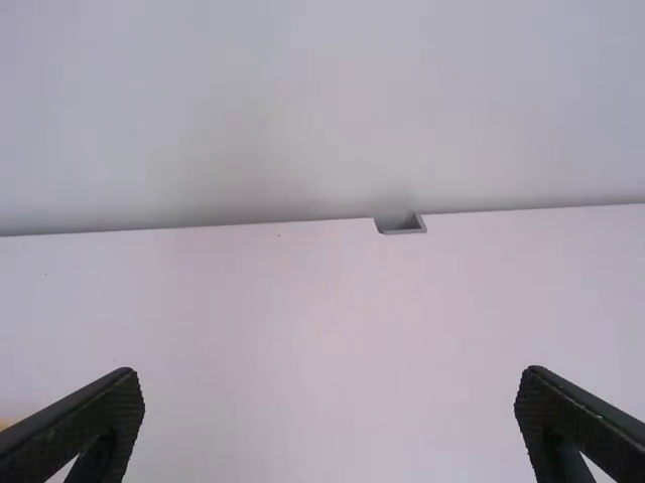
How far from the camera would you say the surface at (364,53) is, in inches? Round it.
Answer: 15 inches
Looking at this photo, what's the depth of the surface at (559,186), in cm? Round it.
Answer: 57 centimetres
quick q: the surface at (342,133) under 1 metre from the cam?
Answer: yes
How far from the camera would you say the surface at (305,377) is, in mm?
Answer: 359 millimetres
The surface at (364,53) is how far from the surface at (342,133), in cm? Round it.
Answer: 9 centimetres
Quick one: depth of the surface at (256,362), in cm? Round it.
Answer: 36 centimetres
